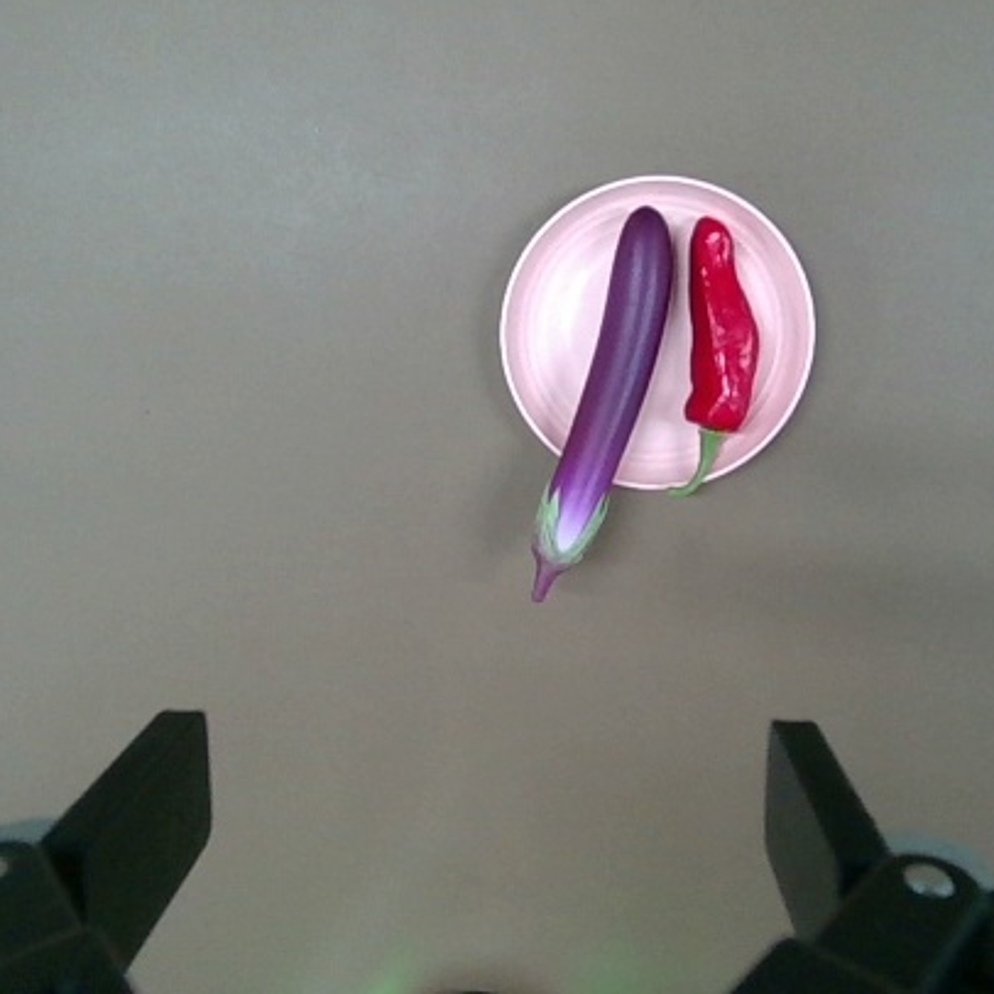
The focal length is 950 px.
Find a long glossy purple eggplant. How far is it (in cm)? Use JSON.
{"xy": [571, 515], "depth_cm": 56.8}
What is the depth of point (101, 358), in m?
0.647
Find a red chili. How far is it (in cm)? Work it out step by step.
Pixel: (723, 363)
Endpoints: (711, 469), (729, 237)
Size in pixels = sqrt((729 - 711)^2 + (469 - 237)^2) = 233 px
Actual size ≈ 14.6 cm
Distance = focal length * actual size / size in pixels = 950 * 14.6 / 233 = 59.5 cm
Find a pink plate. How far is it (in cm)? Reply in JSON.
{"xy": [554, 297], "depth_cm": 61.7}
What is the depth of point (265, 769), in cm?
68.0
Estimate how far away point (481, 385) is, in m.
0.636
